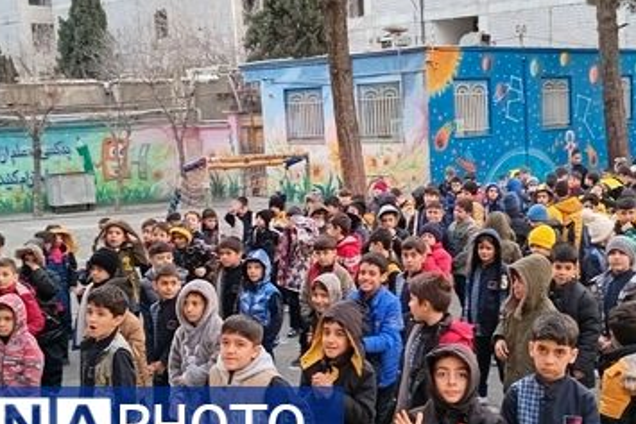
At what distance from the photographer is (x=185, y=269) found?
857cm

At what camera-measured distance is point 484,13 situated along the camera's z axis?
129 feet

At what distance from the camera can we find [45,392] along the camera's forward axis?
20.6ft

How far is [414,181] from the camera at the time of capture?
68.2 ft

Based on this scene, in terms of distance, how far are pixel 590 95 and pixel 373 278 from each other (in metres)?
20.3

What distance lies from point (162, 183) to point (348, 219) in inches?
900

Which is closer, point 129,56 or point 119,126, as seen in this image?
point 119,126

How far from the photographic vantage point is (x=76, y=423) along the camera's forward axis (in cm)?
611

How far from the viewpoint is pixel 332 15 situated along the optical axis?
48.4ft

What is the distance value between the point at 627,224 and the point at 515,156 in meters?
14.7

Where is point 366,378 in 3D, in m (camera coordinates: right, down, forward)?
(0.23, 0.80, 4.13)

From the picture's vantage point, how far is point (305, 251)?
9112mm

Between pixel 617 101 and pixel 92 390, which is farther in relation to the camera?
pixel 617 101

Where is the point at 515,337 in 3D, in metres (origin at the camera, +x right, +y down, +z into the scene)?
(1.19, 0.76, 5.16)

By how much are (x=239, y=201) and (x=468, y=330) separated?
6.84 metres

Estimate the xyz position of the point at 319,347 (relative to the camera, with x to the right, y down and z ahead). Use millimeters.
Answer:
(10, 670, 4257)

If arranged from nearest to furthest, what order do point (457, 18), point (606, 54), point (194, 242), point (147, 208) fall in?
point (194, 242), point (606, 54), point (147, 208), point (457, 18)

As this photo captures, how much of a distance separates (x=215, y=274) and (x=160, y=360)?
223 cm

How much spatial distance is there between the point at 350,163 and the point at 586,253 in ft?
26.4

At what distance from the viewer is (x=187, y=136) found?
102 feet

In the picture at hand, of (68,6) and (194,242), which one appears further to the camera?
(68,6)

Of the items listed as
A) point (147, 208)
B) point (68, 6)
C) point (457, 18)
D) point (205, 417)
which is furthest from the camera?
point (68, 6)

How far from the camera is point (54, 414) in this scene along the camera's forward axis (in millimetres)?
6100
